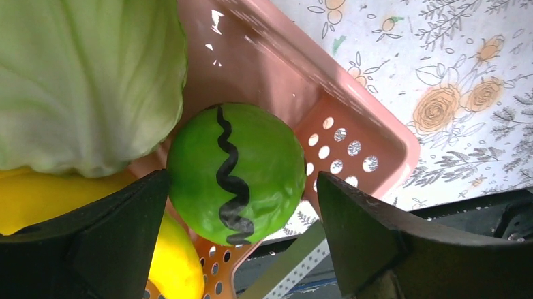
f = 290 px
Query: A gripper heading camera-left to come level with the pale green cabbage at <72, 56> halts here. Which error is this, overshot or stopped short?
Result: stopped short
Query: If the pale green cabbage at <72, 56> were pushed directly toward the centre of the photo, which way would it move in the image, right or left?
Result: right
